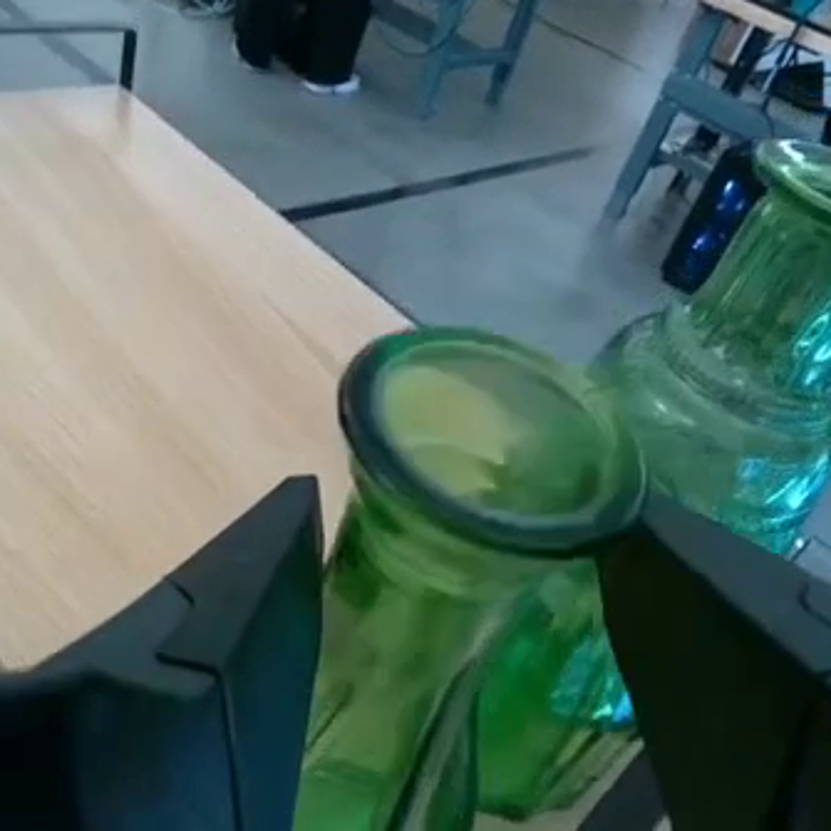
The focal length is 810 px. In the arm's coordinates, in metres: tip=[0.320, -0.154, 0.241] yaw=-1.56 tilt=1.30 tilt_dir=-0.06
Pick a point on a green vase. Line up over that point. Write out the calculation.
Green vase: pixel (479, 445)
Where the gripper would land: (450, 521)
Gap right in the image ~ -0.002 m
Gap up in the image ~ -0.004 m
Image right, in the arm's axes = (cos(yaw), sin(yaw)) = (cos(-1.56), sin(-1.56)) = (0.011, -1.000)
Image up, in the arm's axes = (-sin(yaw), cos(yaw)) = (1.000, 0.011)
Move = gap right * image right + gap up * image up = -0.002 * (0.011, -1.000) + (-0.004) * (1.000, 0.011) = (-0.004, 0.002) m
New position = tip + move = (0.320, -0.154) + (-0.004, 0.002) = (0.316, -0.152) m
Length of the move = sqrt((-0.004)**2 + 0.002**2) = 0.004 m
Already lined up (within 0.02 m)? 0.004 < 0.02, so yes
